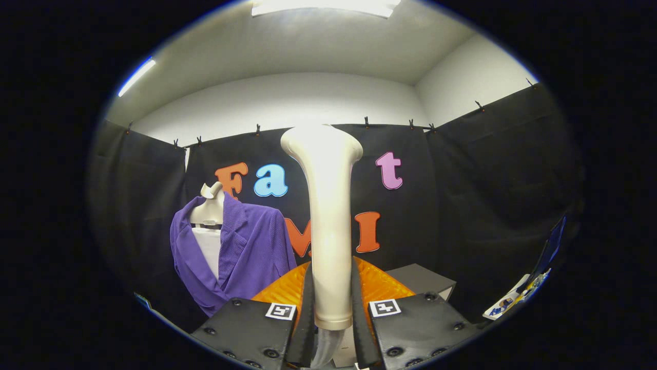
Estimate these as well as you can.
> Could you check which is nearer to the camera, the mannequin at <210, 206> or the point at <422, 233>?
the mannequin at <210, 206>
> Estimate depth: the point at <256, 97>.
125.5 cm
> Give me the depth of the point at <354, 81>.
143.9 cm
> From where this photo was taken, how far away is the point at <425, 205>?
111.5 cm
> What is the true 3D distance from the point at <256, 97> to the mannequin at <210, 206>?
143.8 cm
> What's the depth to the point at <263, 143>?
107.5 cm
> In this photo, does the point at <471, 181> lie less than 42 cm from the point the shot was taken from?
no
